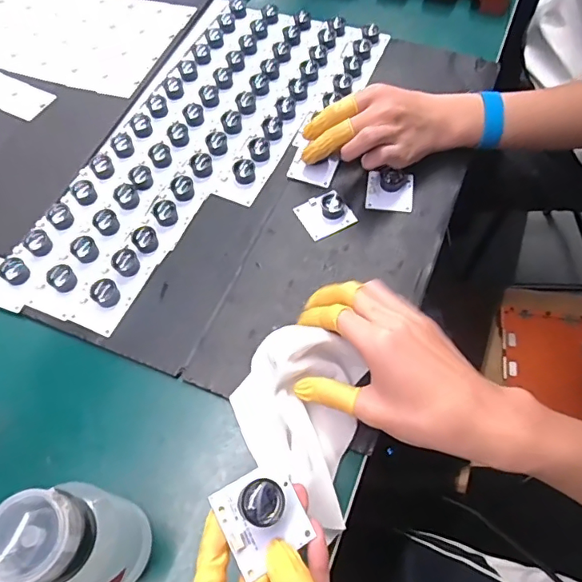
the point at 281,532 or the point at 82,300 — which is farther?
the point at 82,300

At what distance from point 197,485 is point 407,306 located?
0.659ft

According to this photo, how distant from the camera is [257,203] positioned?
18.95 inches

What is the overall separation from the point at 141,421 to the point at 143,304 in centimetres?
10.2

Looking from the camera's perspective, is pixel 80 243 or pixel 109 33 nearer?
pixel 80 243

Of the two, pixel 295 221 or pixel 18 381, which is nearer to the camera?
pixel 18 381

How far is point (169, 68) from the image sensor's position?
1.903 ft

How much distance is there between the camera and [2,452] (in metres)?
0.375

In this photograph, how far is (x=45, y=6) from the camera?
66.2 centimetres

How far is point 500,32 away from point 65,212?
54.9cm

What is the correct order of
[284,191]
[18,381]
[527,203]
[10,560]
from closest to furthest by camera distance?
[10,560]
[18,381]
[284,191]
[527,203]

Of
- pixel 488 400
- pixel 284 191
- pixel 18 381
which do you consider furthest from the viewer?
pixel 284 191

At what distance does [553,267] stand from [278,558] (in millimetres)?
1317

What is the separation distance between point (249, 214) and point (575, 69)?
557mm

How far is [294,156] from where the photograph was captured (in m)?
0.503

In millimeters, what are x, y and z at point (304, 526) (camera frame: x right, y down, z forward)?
(8, 129, 268)

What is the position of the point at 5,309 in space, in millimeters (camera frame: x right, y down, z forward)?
(-251, 16, 430)

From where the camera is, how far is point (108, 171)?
1.641 ft

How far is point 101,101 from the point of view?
22.55 inches

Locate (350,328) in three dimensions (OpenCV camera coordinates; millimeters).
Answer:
(40, 25, 332)

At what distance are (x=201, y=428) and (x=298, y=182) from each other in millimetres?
255

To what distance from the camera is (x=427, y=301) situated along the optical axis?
0.993 metres

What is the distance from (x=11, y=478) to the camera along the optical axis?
14.35 inches
